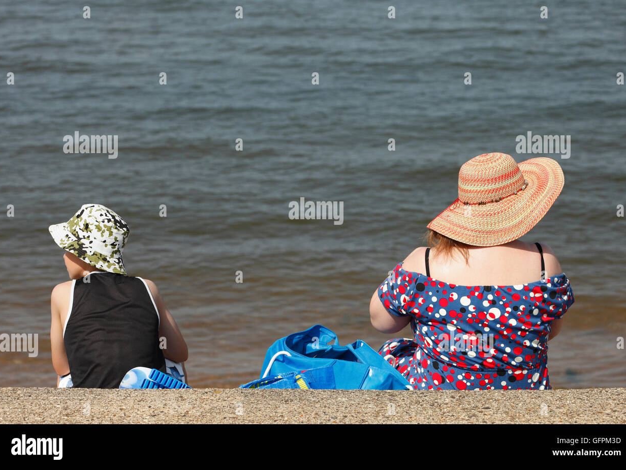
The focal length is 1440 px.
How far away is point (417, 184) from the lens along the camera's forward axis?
1604 cm

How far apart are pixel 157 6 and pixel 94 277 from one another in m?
25.0

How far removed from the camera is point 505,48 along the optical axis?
81.9ft

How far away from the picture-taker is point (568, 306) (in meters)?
5.11

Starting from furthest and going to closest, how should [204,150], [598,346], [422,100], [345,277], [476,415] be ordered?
[422,100]
[204,150]
[345,277]
[598,346]
[476,415]

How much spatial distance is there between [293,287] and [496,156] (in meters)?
6.45

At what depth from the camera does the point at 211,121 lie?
19925 mm

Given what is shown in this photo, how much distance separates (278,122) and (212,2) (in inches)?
445

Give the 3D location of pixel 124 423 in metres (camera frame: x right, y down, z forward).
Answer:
(-0.51, 0.51, 3.92)

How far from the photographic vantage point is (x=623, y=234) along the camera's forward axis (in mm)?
13260

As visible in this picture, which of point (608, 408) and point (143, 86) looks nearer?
point (608, 408)

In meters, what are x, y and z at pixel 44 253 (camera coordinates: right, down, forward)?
(-2.37, 0.16, 12.71)

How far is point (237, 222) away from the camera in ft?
46.6

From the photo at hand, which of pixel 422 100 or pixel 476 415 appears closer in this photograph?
pixel 476 415

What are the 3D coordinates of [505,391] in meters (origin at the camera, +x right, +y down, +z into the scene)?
(0.58, 0.47, 4.35)

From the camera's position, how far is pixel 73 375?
5.47m

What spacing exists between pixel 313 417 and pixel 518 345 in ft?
4.31

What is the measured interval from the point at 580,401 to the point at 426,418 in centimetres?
49

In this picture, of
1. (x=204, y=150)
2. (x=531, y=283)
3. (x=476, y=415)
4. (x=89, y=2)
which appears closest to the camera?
(x=476, y=415)

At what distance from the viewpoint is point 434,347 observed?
17.2 feet

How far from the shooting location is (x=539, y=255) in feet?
16.5

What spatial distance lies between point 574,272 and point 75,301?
716 centimetres

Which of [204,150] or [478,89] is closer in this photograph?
[204,150]
